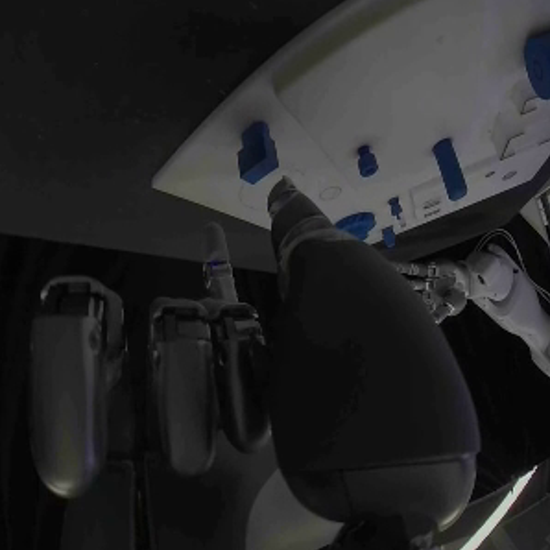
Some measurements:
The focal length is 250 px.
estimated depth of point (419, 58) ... 9 cm.
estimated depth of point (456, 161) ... 15 cm.
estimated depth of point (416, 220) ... 36 cm.
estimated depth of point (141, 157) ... 15 cm.
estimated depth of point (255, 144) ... 14 cm.
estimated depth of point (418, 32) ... 8 cm.
